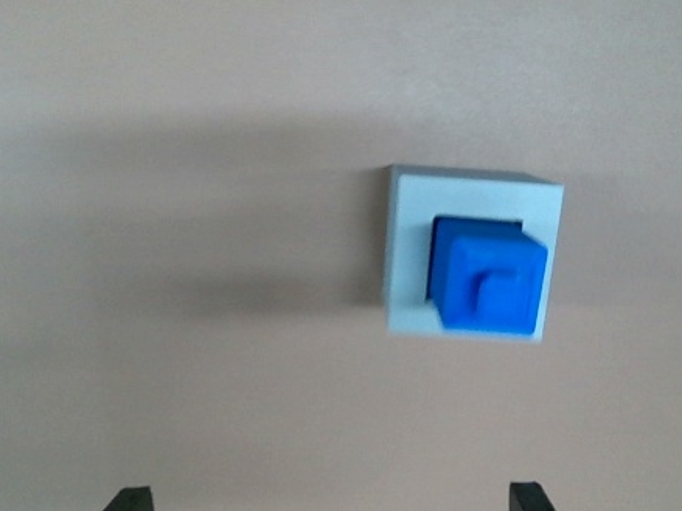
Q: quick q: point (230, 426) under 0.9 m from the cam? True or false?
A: True
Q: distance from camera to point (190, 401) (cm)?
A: 45.3
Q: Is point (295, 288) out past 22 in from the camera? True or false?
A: False
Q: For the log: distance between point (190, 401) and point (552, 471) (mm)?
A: 286
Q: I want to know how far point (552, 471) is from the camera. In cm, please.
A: 45.8
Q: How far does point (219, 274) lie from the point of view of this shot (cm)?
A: 43.0
